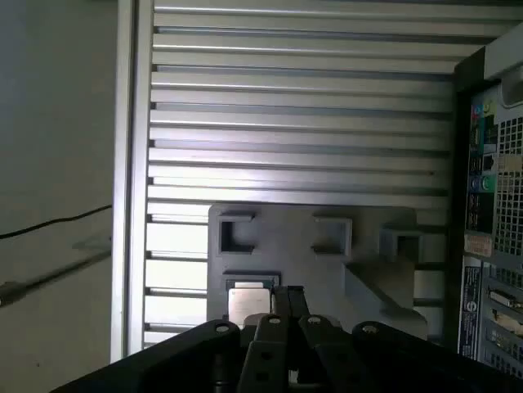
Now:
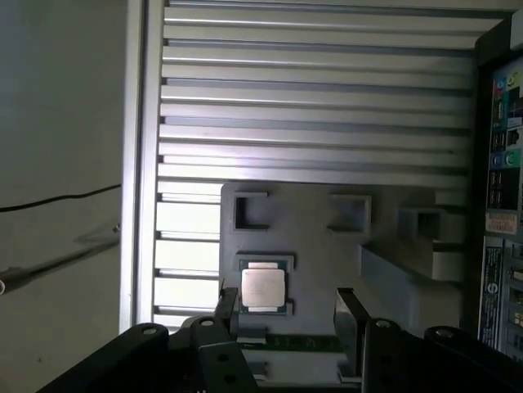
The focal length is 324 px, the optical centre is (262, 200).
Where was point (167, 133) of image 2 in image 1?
[157, 156]
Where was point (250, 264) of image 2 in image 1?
[237, 284]
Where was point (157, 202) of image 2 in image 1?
[147, 223]
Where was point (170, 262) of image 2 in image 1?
[160, 281]
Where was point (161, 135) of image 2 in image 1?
[150, 158]
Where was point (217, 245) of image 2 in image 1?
[206, 264]
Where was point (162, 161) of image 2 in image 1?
[151, 183]
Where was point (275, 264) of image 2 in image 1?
[261, 284]
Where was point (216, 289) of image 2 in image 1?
[204, 306]
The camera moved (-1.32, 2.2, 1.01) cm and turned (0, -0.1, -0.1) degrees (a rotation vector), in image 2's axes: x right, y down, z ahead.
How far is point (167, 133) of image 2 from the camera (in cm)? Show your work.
Match in image 1: (157, 156)
Lens distortion: small
Corrected for the turn = (157, 156) rotated by (0, 0.1, 0.1) degrees = (158, 156)
Parallax in y = 156 - 133 = 23 px
Pixels from centre = 156 - 200 = -44 px
Depth = (focal length × move down - pixels from centre × move ahead) / parallax = (324 × 2.2 - (-44) × 1.01) / 23 = (712.8 - (-44.44)) / 23 = 757.24 / 23 = 32.9 cm
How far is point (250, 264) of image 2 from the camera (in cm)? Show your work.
Match in image 1: (237, 284)
Lens distortion: small
Corrected for the turn = (237, 284) rotated by (0, 0.1, 0.1) degrees = (237, 284)
Parallax in y = 284 - 264 = 20 px
Pixels from centre = 284 - 200 = 84 px
Depth = (focal length × move down - pixels from centre × move ahead) / parallax = (324 × 2.2 - 84 × 1.01) / 20 = (712.8 - 84.84) / 20 = 627.96 / 20 = 31.4 cm
